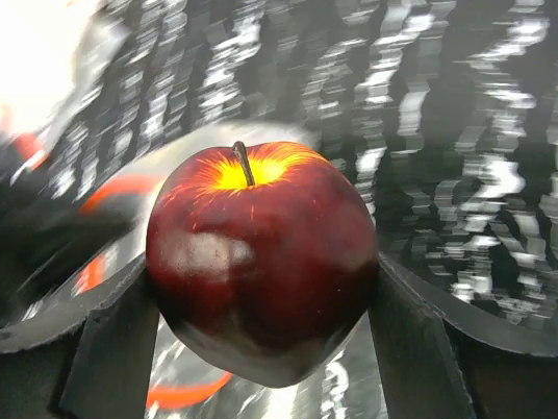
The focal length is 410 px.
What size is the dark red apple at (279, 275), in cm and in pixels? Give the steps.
True size ≈ 7.3 cm
Edge pixels: (175, 170), (343, 339)
Apparent size = √((343 - 175)² + (339 - 170)²) = 238 px
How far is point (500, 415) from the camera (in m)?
0.06
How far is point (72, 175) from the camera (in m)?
0.65
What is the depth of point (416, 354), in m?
0.10
